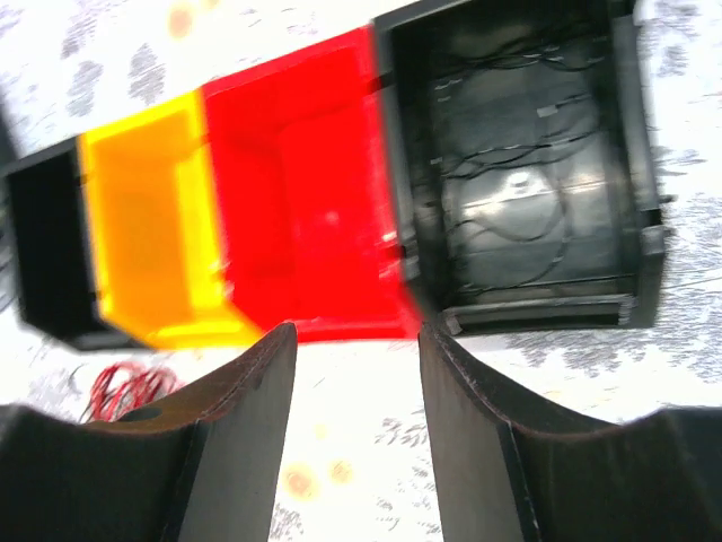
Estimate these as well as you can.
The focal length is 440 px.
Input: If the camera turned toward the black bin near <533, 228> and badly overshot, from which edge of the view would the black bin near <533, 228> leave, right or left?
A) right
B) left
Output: B
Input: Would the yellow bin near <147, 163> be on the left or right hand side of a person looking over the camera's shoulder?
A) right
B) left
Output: B
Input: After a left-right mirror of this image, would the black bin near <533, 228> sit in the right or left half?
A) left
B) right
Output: A
